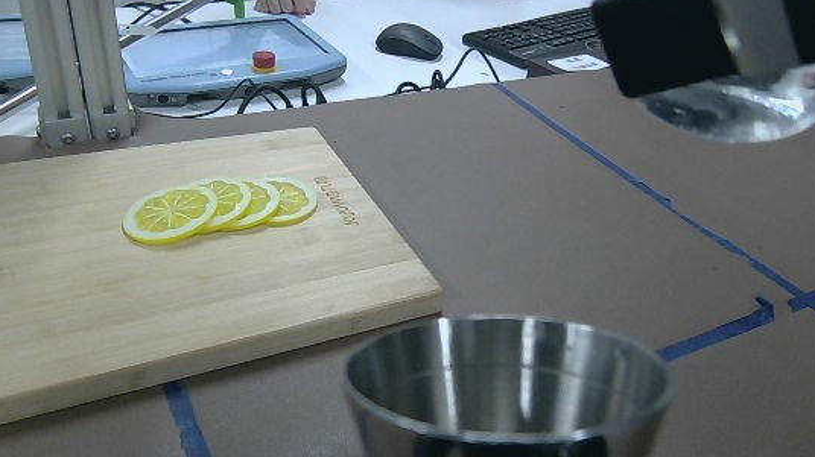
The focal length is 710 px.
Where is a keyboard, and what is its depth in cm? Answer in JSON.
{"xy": [564, 32], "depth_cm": 122.9}
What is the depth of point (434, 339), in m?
0.147
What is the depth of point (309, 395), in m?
0.367
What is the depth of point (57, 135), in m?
0.540
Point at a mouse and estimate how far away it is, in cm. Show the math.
Location: (406, 40)
Endpoints: (378, 34), (441, 45)
Size in pixels = √((441 − 378)² + (45 − 34)²) = 64 px
Real size ≈ 10.0 cm
Depth = focal length × real size ÷ size in pixels = 710 × 10.0 ÷ 64 = 110.9 cm
